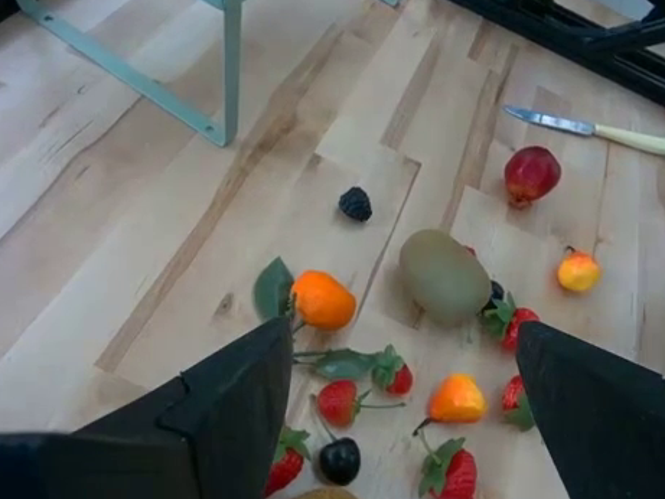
Question: the depth at the pale-handled knife seen at (597, 130)?
Answer: 48.8 cm

Question: Camera-wise, the brown kiwi seen at (445, 274) or point (561, 152), which is closer?
Answer: the brown kiwi seen at (445, 274)

Question: Estimate the camera's range to point (87, 277).
Answer: 30.2 cm

Question: Estimate, in the real 3D scene, the distance from the pale-handled knife seen at (597, 130) to the brown kiwi seen at (445, 274).
Answer: 31.4 cm

Question: Check which of point (209, 403) and point (15, 212) is farther from the camera.
Answer: point (15, 212)

